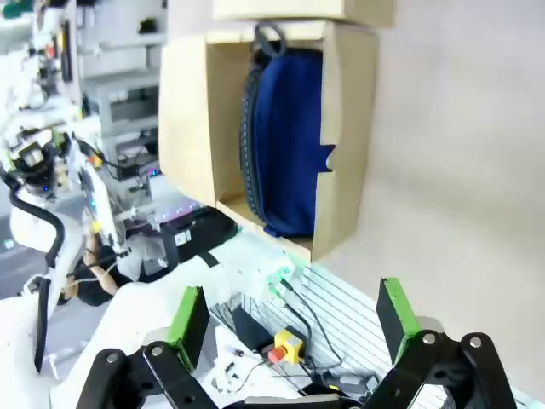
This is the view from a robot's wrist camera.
<question>the spot at (482, 206) vs the spot at (439, 310), which is further away</question>
<answer>That's the spot at (439, 310).</answer>
<question>How far away does the spot at (272, 292) sit from the point where this was shot, in centimetres?</question>
<answer>Looks like 70.2 centimetres.</answer>
<question>Tell me the distance from the viewpoint to the spot at (342, 239). I need it in centimetres.</question>
<answer>36.7 centimetres from the camera.</answer>
<question>Say the depth of the spot at (257, 158). I need it in centimetres.</question>
<answer>Somewhere near 32.0 centimetres.</answer>
